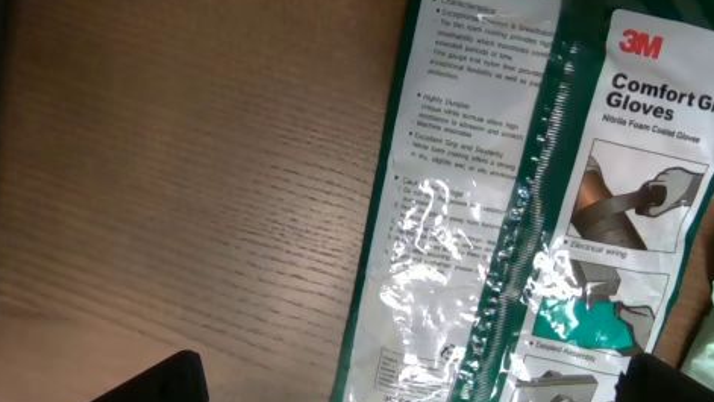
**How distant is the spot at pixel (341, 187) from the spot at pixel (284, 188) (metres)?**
0.025 meters.

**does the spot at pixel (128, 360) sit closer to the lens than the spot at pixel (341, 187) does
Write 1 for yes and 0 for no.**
0

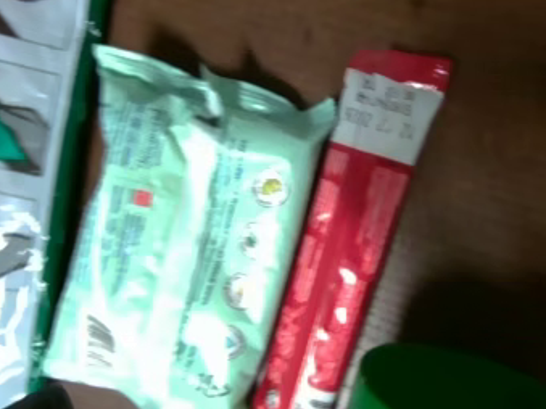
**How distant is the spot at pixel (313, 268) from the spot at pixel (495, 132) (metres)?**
0.075 meters.

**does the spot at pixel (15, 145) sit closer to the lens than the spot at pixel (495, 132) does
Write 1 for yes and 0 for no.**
0

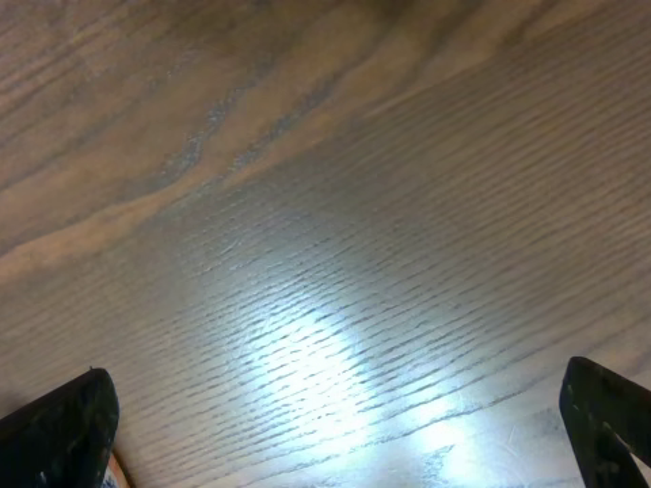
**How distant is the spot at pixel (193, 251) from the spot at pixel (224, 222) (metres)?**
0.022 meters.

